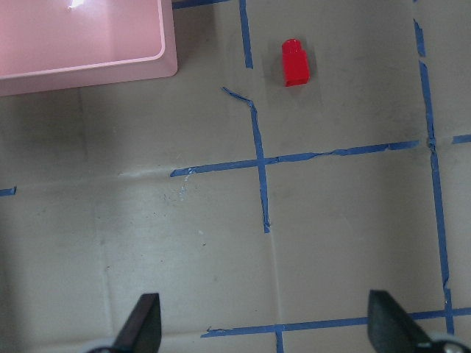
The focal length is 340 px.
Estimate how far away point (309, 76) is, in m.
0.482
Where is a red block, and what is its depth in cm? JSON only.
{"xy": [295, 56], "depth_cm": 45.2}
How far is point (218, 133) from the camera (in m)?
0.492
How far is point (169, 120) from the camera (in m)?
0.496
